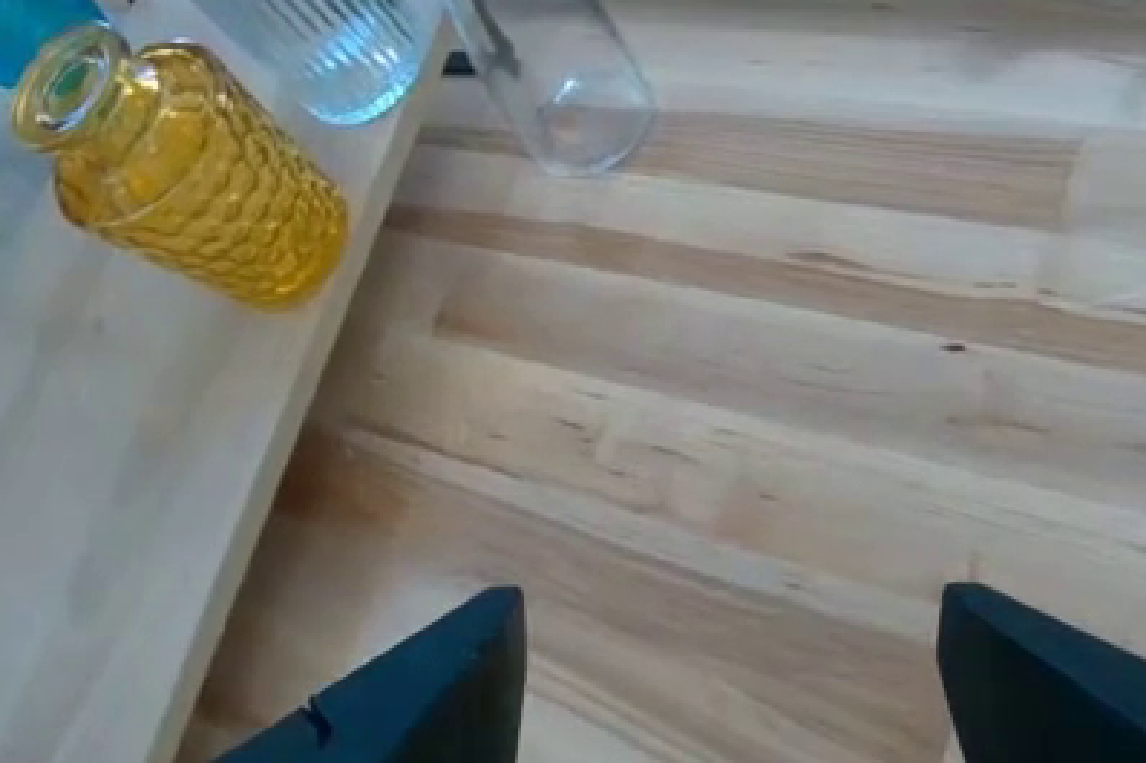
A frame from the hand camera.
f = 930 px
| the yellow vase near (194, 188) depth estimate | 30 cm |
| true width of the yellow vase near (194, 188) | 7 cm |
